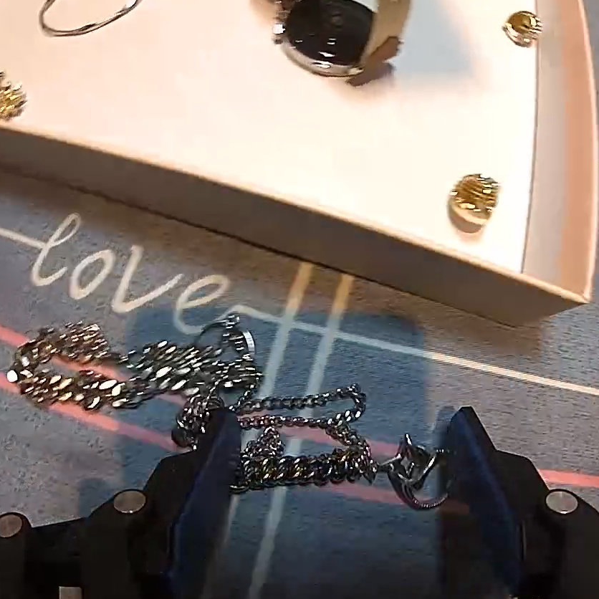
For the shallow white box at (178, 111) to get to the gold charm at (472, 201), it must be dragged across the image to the right.
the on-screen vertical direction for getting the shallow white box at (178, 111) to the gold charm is down
